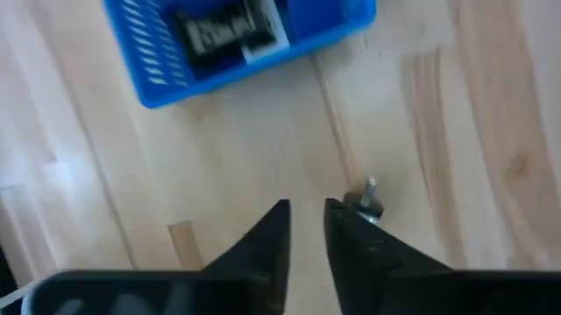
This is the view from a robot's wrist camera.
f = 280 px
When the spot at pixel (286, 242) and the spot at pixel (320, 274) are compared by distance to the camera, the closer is the spot at pixel (286, 242).
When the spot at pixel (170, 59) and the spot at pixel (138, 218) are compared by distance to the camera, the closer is the spot at pixel (170, 59).
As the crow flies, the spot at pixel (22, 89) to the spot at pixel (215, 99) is 18.7 cm.
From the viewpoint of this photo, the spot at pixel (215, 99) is 23.2 cm away.
